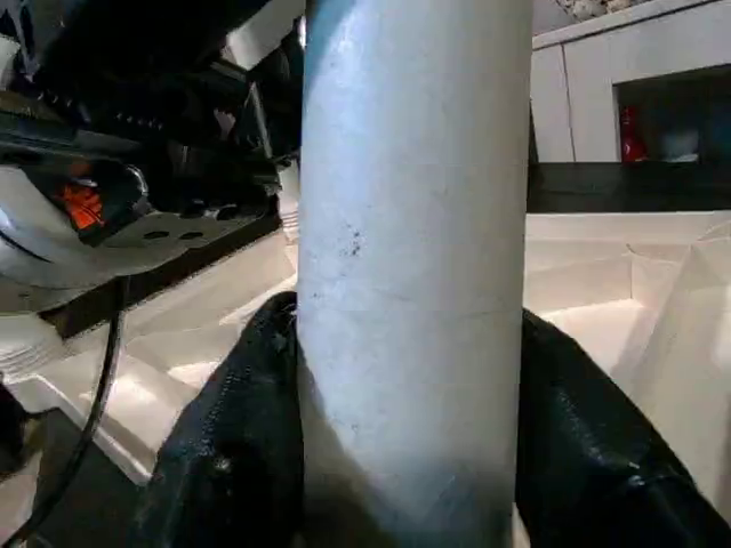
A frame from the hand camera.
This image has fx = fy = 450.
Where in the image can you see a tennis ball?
Not visible.
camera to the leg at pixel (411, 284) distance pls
0.069 meters.
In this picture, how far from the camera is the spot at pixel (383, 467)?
0.072 meters.
